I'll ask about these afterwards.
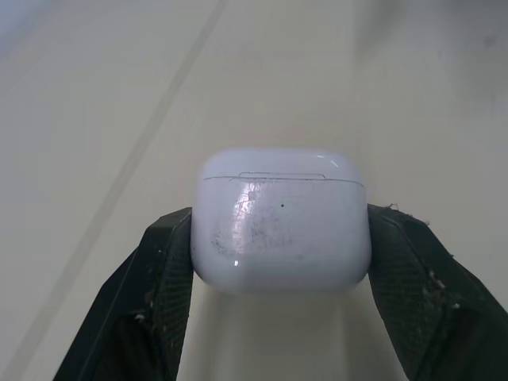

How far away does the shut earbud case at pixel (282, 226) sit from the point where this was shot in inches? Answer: 3.0 in
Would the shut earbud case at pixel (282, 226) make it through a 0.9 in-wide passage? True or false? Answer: false
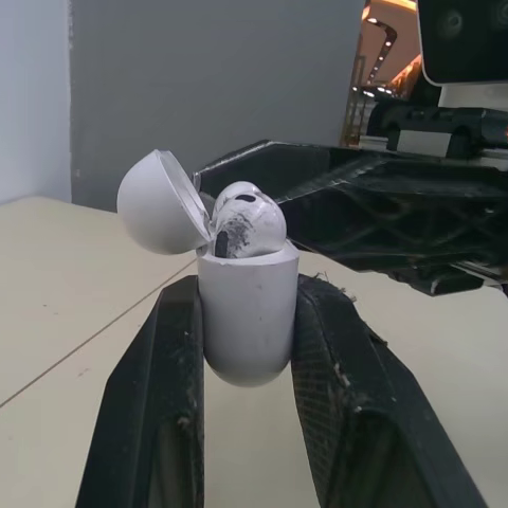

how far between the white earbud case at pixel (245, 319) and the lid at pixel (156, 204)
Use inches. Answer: 1.1 in
